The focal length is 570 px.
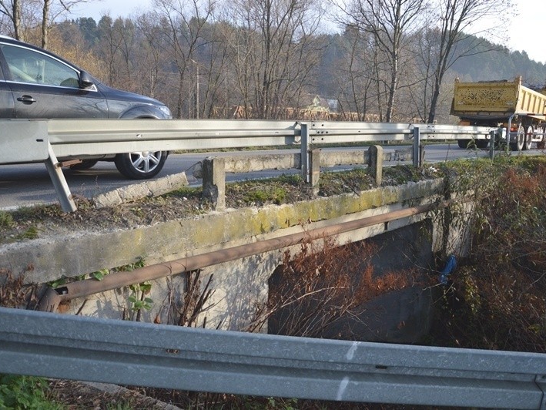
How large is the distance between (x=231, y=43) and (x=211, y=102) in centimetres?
467

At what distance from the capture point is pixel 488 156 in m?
11.1

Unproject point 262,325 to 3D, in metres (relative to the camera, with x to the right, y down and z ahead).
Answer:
(-0.11, 1.22, 5.84)

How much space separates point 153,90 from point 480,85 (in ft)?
78.7

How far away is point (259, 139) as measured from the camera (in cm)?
638

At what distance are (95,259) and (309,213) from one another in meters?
2.82

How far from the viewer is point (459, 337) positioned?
29.4 feet

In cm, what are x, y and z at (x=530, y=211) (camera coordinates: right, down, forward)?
(401, 10, 900)

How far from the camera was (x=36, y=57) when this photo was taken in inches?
265

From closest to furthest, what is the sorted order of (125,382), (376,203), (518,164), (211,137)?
(125,382) < (211,137) < (376,203) < (518,164)

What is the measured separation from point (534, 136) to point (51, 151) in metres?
19.0

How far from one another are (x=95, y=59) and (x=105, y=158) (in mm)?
32838

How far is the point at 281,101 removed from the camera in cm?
3107

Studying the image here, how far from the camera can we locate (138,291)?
4.67 m

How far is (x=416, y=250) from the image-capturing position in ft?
30.4

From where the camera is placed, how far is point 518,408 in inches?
117

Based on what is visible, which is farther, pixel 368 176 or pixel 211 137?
pixel 368 176

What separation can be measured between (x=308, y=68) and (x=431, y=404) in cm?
3164

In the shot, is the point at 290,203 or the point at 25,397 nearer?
the point at 25,397

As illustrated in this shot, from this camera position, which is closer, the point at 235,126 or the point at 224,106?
the point at 235,126

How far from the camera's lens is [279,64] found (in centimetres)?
3190

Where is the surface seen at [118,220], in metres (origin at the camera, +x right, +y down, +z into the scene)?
(-1.25, 0.12, 4.63)

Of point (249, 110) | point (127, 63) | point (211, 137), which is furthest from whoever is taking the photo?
point (127, 63)
